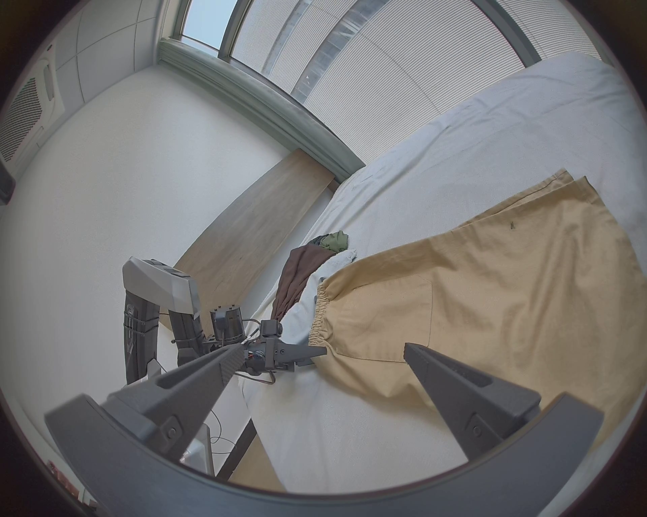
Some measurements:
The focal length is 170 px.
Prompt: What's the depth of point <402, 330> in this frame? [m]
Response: 0.20 meters

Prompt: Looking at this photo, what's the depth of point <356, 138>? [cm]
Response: 113 centimeters

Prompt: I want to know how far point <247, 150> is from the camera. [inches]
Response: 44 inches

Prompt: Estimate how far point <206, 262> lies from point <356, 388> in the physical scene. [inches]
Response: 36 inches

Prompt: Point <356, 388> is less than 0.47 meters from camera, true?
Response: yes

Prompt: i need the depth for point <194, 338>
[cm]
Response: 26 centimeters

